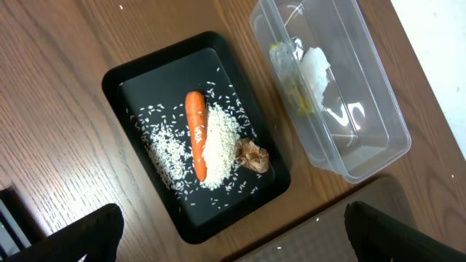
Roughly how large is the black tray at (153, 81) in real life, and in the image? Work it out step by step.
Actual size ≈ 28.5 cm
Edges: (157, 51), (241, 217)
Size in the image = sqrt((241 - 157)^2 + (217 - 51)^2) = 186 px
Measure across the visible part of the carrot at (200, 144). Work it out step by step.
Actual size ≈ 13.4 cm
Edges: (193, 92), (205, 178)
Size in the image = sqrt((205 - 193)^2 + (178 - 92)^2) = 87 px
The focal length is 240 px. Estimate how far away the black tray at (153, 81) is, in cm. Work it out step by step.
Distance = focal length * actual size / size in the image = 240 * 28.5 / 186 = 36.8 cm
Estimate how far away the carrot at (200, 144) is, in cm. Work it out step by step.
Distance = focal length * actual size / size in the image = 240 * 13.4 / 87 = 37.0 cm
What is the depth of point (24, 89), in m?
0.324
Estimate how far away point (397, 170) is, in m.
0.474
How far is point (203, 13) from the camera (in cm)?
38.9
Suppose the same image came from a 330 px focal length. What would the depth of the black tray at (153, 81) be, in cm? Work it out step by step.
Distance = focal length * actual size / size in the image = 330 * 28.5 / 186 = 50.6 cm
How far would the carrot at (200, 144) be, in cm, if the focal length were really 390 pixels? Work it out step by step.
Distance = focal length * actual size / size in the image = 390 * 13.4 / 87 = 60.1 cm
